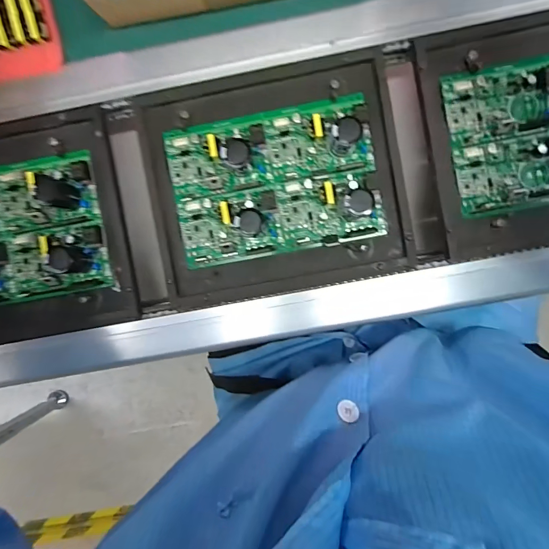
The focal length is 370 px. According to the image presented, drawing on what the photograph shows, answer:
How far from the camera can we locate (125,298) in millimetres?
403

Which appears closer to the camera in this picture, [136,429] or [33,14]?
[33,14]

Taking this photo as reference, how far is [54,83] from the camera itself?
1.312 ft

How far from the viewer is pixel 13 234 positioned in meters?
0.414

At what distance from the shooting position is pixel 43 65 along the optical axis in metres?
0.389

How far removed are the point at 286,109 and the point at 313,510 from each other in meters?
0.364

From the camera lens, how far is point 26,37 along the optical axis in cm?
37.5

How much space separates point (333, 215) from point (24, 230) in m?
0.339

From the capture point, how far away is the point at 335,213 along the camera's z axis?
400 millimetres

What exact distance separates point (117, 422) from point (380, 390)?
3.574ft

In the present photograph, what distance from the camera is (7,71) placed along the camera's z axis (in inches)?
15.08

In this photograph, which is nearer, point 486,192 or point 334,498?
point 334,498

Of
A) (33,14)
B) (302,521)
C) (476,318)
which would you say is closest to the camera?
(302,521)

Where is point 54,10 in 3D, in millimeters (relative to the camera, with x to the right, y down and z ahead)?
(-228, -274, 382)

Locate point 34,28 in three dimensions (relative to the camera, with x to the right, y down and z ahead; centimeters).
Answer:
(-24.1, -24.7, 36.9)

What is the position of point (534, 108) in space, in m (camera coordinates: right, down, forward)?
(0.274, -0.175, 0.387)

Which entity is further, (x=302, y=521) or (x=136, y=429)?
(x=136, y=429)

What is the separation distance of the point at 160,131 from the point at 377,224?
0.841ft

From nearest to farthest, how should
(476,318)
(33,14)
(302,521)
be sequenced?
(302,521)
(33,14)
(476,318)

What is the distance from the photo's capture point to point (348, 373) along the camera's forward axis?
0.345m

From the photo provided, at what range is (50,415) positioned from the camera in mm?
1154

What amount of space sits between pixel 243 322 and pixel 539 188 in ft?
1.665

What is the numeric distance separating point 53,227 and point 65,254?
0.075 m
